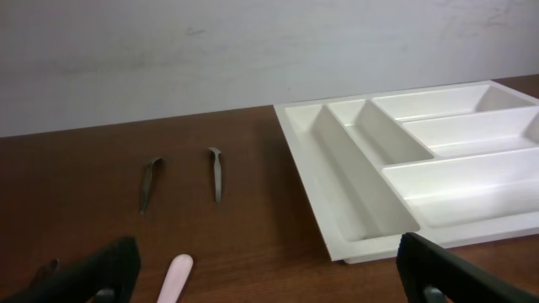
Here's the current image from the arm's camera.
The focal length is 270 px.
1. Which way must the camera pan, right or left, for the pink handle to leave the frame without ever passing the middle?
right
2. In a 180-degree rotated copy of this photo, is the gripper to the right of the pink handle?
no
